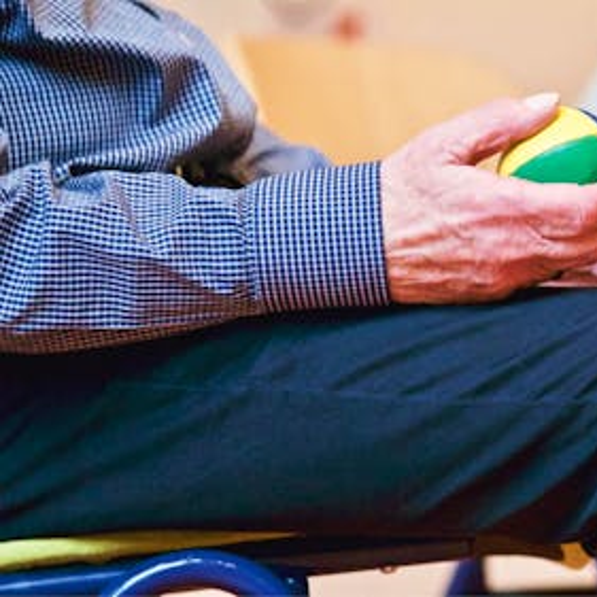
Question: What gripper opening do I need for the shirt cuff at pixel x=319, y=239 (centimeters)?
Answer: 8.2 centimeters

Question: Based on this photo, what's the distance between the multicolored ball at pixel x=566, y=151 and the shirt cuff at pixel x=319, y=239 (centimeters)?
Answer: 16.1 centimeters

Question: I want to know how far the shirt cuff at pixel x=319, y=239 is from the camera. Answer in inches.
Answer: 49.1 inches

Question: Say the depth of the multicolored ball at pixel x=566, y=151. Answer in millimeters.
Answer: 1289 millimeters

